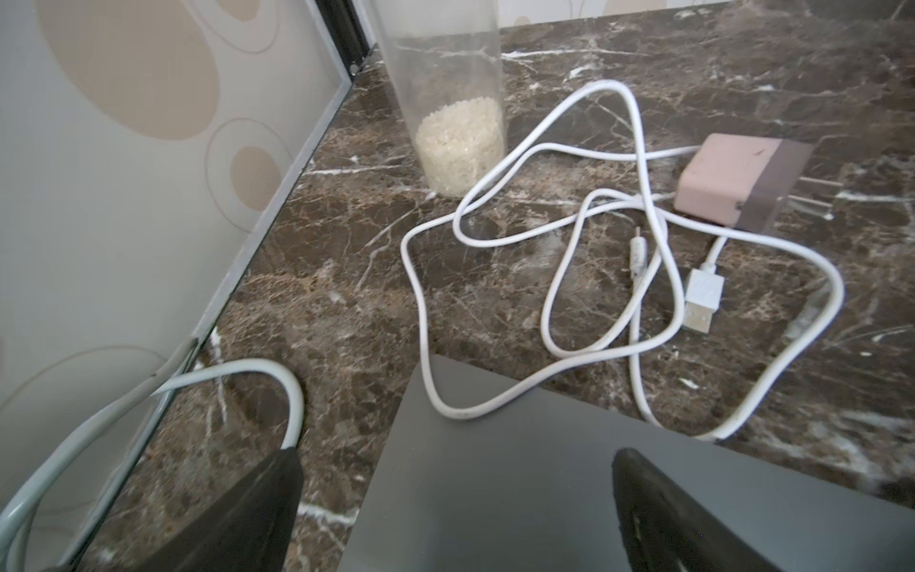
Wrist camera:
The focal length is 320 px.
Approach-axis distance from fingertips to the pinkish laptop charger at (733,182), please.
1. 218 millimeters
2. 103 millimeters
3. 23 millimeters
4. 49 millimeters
2
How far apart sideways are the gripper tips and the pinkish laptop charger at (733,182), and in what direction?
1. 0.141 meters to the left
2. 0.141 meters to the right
2
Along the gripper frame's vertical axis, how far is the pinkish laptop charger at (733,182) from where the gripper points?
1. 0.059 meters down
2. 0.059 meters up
2
